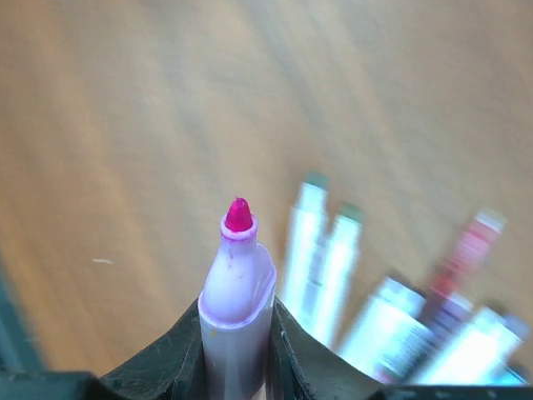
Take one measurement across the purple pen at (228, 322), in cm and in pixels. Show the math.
Real size: about 1.8 cm
Endpoints: (200, 319), (269, 327)
Size in pixels = sqrt((269 - 200)^2 + (327 - 319)^2) = 69 px
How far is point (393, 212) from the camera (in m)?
0.210
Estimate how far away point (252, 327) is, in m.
0.099
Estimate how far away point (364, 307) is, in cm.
22.2
